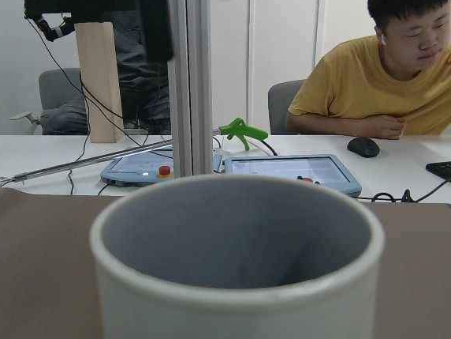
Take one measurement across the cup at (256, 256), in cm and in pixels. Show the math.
True size: about 8.8 cm
Opposite edges: (95, 256), (379, 256)
Apparent size = 379 - 95 = 284 px
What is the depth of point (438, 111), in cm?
114.8
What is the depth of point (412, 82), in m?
1.10
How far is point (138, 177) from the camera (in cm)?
89.2
